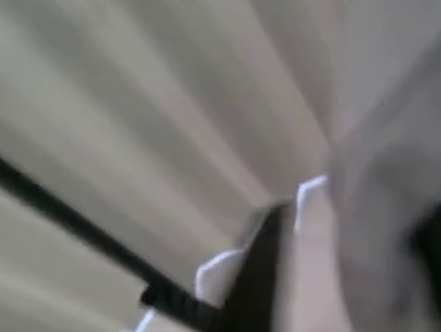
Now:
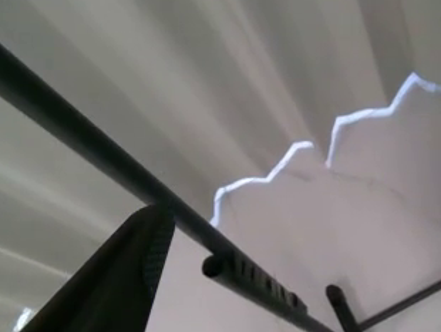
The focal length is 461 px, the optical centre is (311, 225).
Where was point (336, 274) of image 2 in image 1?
[317, 331]
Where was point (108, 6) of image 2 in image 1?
[68, 108]
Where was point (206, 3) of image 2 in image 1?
[156, 95]
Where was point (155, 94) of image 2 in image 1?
[121, 182]
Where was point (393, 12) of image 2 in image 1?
[328, 81]
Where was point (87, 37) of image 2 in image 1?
[52, 137]
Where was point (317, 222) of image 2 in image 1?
[293, 283]
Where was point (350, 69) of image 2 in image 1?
[300, 136]
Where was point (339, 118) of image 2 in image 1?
[300, 184]
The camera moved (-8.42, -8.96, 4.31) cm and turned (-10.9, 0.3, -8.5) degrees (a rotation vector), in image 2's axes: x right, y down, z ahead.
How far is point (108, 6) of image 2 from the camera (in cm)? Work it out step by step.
Match in image 1: (68, 108)
Lens distortion: small
With the camera's turn undone = (68, 108) rotated by (10.9, -0.3, 8.5) degrees = (74, -31)
Parallax in y = -31 − 6 = -37 px
Pixels from centre = -31 − 225 = -256 px
Depth = (focal length × move down − pixels from centre × move ahead) ÷ parallax = (461 × (-8.96) − (-256) × 4.31) ÷ (-37) = (-4130.56 − (-1103.36)) ÷ (-37) = -3027.2 ÷ (-37) = 81.8 cm
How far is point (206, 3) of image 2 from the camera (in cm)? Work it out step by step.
Match in image 1: (156, 95)
Lens distortion: small
With the camera's turn undone = (156, 95) rotated by (10.9, -0.3, 8.5) degrees = (170, -31)
Parallax in x = 170 − 206 = -36 px
Pixels from centre = 170 − 311 = -141 px
Depth = (focal length × move right − pixels from centre × move ahead) ÷ parallax = (461 × (-8.42) − (-141) × 4.31) ÷ (-36) = (-3881.62 − (-607.71)) ÷ (-36) = -3273.91 ÷ (-36) = 90.9 cm
